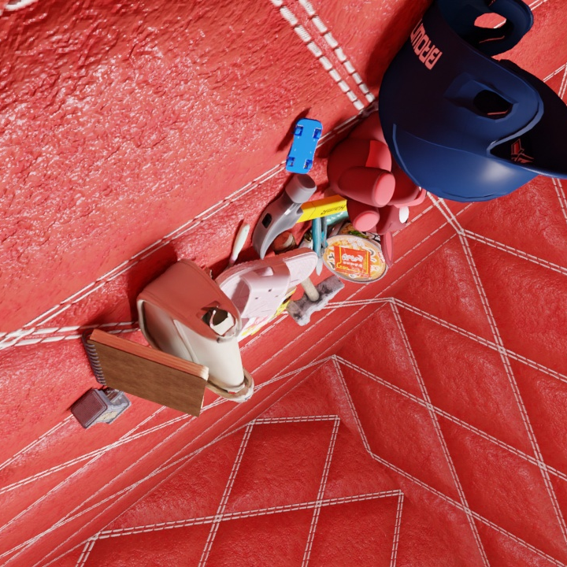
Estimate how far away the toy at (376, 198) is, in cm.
103.4
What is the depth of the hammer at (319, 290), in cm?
131.0
